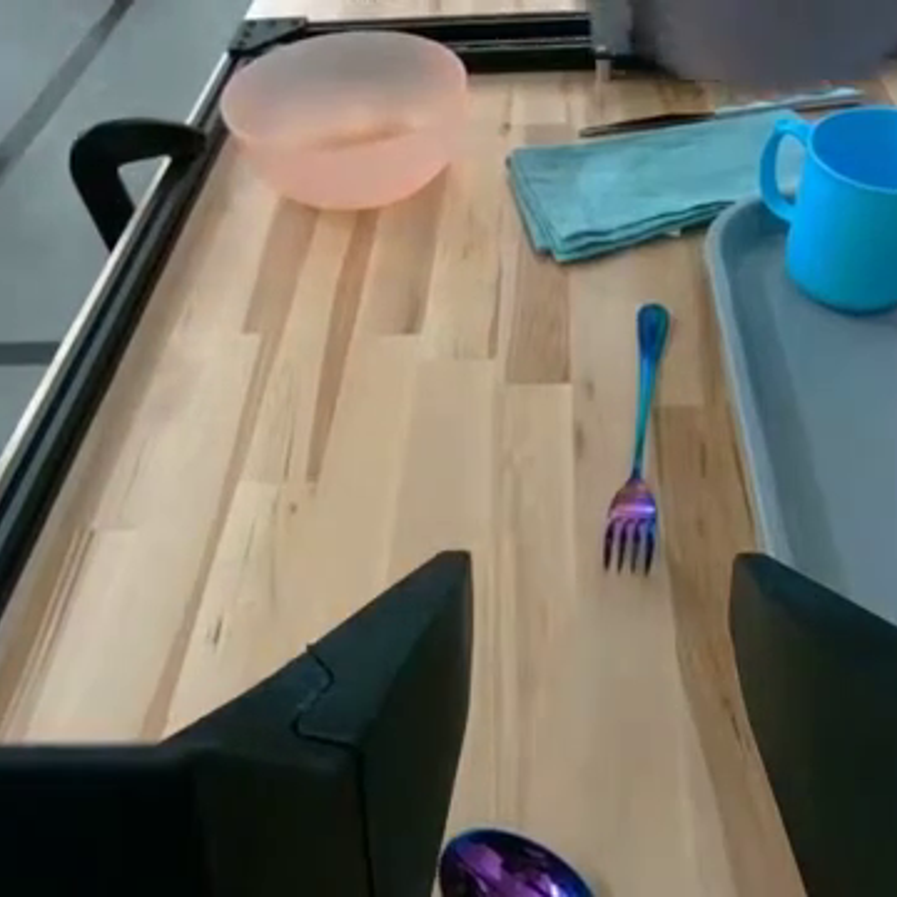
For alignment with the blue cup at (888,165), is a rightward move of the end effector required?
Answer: yep
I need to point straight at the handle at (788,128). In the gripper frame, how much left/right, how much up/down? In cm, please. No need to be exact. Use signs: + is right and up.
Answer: (13, 8)
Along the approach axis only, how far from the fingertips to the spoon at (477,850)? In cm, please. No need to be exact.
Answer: 12
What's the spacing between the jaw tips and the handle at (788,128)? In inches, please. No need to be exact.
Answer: 17
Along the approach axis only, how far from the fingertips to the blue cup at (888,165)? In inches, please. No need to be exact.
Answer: 16
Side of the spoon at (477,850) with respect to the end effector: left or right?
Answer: left
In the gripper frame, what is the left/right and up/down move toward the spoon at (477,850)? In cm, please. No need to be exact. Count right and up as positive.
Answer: (-3, -17)
